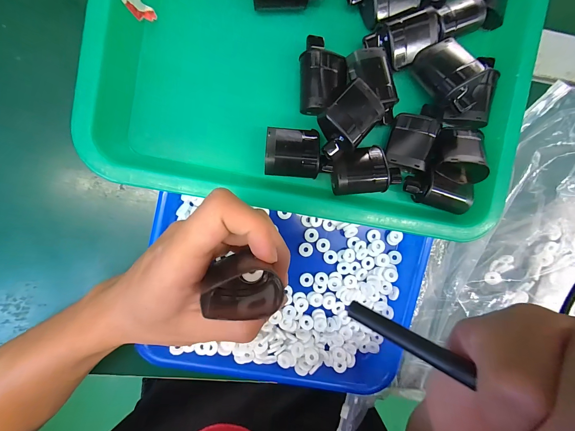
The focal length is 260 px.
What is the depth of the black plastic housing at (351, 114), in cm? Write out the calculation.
Opposite edges: (377, 96), (323, 151)
Actual size ≈ 5.9 cm
Apparent size = √((377 − 323)² + (151 − 96)²) = 77 px
Distance = focal length × actual size / apparent size = 260 × 5.9 / 77 = 19.9 cm
